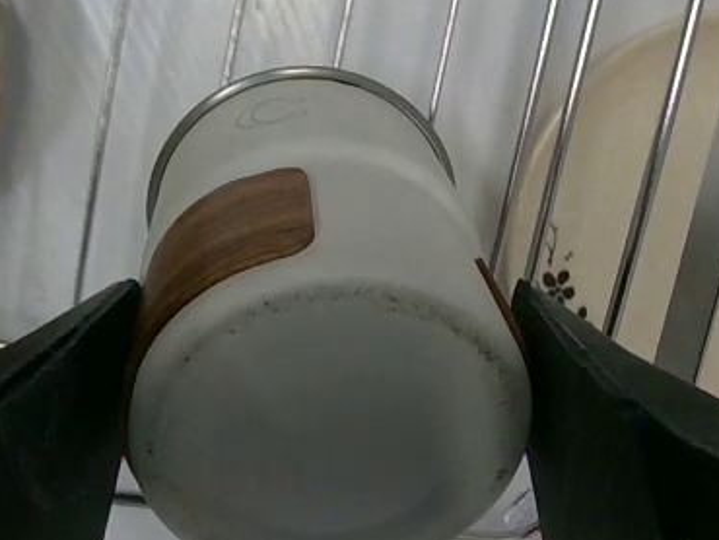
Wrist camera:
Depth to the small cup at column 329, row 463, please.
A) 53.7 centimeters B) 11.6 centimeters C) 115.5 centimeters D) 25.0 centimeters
B) 11.6 centimeters
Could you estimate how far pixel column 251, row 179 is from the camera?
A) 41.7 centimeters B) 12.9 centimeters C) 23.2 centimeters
B) 12.9 centimeters
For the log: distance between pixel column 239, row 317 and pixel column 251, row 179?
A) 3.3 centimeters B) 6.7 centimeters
A) 3.3 centimeters
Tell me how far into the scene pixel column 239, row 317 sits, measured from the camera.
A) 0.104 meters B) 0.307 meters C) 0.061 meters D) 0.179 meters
A) 0.104 meters
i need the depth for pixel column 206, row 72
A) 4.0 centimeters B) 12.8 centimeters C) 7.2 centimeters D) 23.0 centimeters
D) 23.0 centimeters
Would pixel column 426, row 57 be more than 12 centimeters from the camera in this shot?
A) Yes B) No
A) Yes
